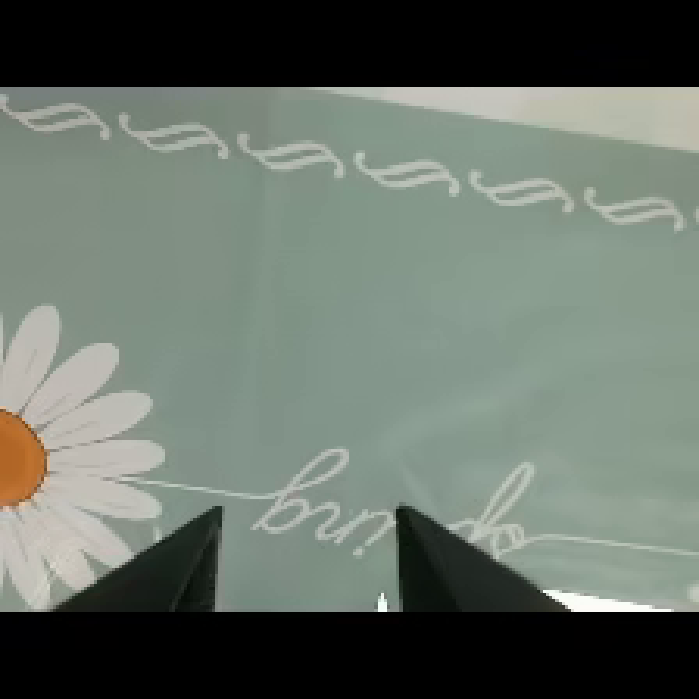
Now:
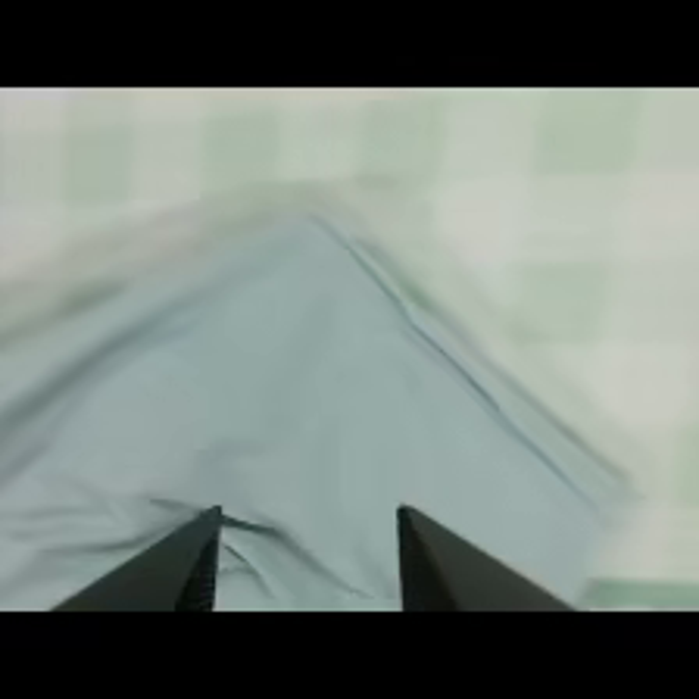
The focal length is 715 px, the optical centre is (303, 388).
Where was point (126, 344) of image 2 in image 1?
out of view
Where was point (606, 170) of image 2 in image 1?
out of view
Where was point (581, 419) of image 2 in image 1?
out of view
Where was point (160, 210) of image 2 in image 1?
out of view
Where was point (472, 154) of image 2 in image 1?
out of view
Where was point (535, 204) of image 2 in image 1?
out of view
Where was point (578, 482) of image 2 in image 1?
out of view
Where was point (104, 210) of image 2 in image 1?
out of view
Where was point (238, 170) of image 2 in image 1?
out of view
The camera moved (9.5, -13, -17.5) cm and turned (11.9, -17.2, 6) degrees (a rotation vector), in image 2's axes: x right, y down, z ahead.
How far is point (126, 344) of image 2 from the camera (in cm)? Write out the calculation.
Match in image 1: out of view, so can't triangulate
Depth ~ 39.7 cm
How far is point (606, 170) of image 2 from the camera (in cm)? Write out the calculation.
Match in image 1: out of view, so can't triangulate
Depth ~ 31.9 cm
